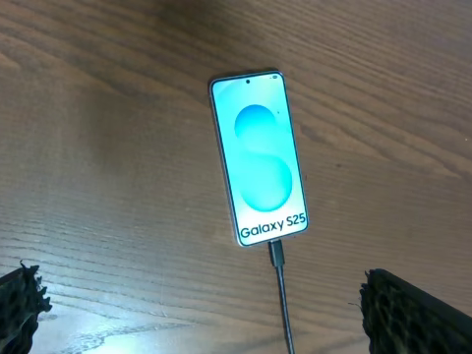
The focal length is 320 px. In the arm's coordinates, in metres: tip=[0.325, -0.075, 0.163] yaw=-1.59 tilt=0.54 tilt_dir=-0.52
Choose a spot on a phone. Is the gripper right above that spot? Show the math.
Phone: at (259, 156)
Going straight down, the gripper lands at: (135, 220)
Gap right in the picture ≈ 0.104 m
Gap up in the picture ≈ 0.055 m
Picture right, in the arm's axes = (cos(yaw), sin(yaw)) = (cos(-1.59), sin(-1.59)) = (-0.019, -1.000)
Picture up, in the arm's axes = (-sin(yaw), cos(yaw)) = (1.000, -0.019)
Move = gap right * picture right + gap up * picture up = 0.104 * (-0.019, -1.000) + 0.055 * (1.000, -0.019) = (0.053, -0.105) m
Goal = tip + move = (0.325, -0.075) + (0.053, -0.105) = (0.378, -0.180) m
Distance to move = sqrt(0.053^2 + (-0.105)^2) = 0.118 m
Lined up (within 0.02 m)? 0.118 >= 0.02, so no
